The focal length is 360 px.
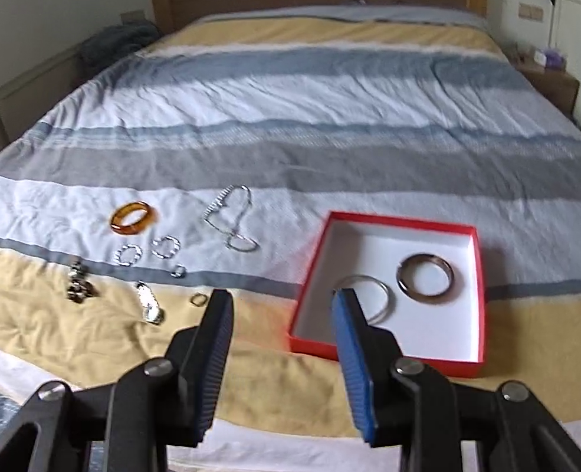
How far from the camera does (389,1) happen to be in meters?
1.522

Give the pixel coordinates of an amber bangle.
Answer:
[134,217]

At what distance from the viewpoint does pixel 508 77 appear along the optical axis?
3.300 ft

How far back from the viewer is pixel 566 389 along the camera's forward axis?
28.9 centimetres

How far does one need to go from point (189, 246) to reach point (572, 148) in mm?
830

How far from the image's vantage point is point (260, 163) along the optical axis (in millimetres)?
651

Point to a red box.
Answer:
(311, 273)

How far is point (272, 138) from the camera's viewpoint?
718mm

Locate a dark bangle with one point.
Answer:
(426,277)

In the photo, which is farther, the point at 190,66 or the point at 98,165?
the point at 190,66

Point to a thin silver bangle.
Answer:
(368, 286)

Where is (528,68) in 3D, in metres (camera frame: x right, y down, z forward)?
(1.218, -0.816, 1.398)

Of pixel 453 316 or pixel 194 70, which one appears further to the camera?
pixel 194 70

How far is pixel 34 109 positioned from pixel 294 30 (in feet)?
4.485

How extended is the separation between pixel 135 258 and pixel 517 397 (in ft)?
1.668

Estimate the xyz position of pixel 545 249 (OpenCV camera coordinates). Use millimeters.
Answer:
(372, 29, 435)

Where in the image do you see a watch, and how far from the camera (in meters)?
[150,302], 0.436 meters

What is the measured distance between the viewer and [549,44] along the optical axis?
1.513m

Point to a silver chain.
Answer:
(233, 220)

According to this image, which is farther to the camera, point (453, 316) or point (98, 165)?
point (98, 165)

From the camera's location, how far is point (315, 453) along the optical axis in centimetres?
28.8

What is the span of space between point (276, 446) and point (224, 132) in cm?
64.2

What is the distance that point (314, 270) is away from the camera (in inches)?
17.56
